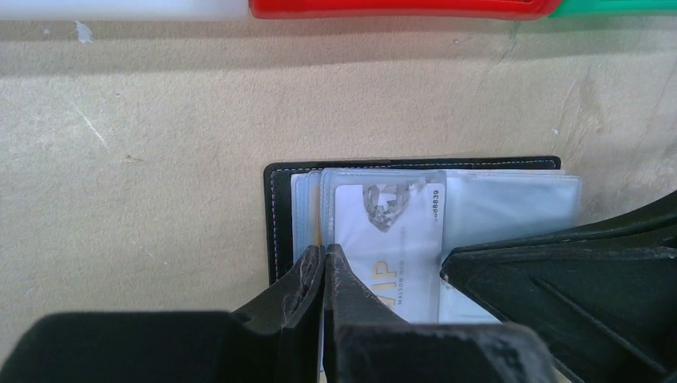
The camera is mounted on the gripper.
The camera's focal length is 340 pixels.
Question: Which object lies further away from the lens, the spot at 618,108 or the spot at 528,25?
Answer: the spot at 618,108

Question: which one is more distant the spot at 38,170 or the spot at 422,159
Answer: the spot at 422,159

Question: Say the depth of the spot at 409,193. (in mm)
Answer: 157 mm

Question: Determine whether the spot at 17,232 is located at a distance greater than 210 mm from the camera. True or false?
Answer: false

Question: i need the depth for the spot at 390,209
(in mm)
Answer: 156 mm

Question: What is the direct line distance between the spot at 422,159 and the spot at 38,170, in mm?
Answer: 157 mm

